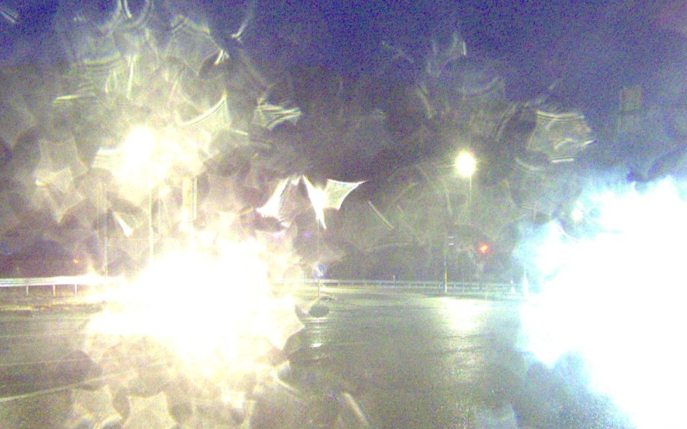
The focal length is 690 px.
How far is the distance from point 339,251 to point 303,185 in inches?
107

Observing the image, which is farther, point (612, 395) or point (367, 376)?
point (367, 376)

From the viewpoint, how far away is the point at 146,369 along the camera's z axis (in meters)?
8.08

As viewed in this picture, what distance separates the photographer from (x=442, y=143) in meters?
36.0

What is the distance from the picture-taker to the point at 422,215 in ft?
119

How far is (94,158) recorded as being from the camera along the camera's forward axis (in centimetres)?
1848

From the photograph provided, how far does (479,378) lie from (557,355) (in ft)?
8.18

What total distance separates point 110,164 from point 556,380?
13.8 metres

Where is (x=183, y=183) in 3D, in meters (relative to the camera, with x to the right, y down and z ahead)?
(-4.40, -0.86, 18.64)

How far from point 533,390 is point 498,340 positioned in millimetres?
4440

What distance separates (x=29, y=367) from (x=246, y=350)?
3.13 meters

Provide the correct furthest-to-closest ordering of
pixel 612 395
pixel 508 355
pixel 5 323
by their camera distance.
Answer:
pixel 5 323
pixel 508 355
pixel 612 395

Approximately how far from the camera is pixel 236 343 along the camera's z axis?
10.6 meters

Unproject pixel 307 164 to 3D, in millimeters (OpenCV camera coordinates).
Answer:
(-1348, -1741, 25531)

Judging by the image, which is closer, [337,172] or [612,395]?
[612,395]

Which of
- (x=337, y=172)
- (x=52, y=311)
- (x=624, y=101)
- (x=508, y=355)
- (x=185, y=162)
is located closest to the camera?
(x=508, y=355)

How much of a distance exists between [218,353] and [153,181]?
10.9m

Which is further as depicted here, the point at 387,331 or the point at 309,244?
the point at 309,244

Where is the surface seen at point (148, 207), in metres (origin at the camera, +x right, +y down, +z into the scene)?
(-5.54, -0.21, 19.07)

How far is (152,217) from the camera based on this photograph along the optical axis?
19156mm

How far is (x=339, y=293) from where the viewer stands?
2546cm

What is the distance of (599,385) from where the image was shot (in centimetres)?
832

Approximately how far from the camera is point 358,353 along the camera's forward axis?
9.95 meters
